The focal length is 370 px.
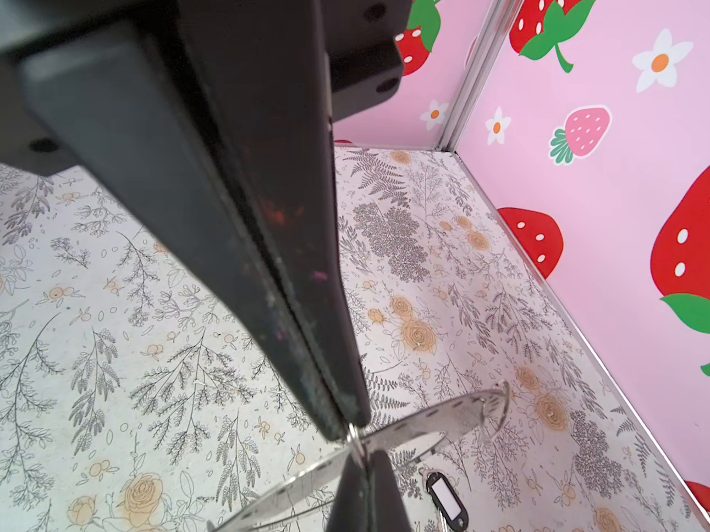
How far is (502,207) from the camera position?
671mm

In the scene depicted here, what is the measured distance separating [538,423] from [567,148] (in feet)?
1.239

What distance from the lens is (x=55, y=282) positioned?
0.390m

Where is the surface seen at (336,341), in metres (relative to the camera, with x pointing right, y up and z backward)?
(-0.004, -0.014, -0.073)

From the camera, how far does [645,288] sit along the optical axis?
45.5 cm

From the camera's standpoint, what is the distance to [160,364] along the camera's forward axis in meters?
0.362

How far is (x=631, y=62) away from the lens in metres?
0.455

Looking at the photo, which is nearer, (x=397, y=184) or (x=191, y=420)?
(x=191, y=420)

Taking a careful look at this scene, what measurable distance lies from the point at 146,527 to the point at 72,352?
165 millimetres

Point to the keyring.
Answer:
[446,413]

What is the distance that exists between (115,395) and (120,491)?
76mm

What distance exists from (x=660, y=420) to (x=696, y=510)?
0.089 metres

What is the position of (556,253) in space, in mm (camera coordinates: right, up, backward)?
(320, 18, -574)

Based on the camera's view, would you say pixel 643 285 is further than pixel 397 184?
No

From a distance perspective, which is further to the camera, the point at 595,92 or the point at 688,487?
the point at 595,92

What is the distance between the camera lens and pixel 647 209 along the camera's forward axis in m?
0.449

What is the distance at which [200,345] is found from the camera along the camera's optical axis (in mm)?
382

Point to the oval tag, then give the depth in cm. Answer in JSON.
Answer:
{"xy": [446, 498], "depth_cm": 33.8}

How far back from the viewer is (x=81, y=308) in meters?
0.378
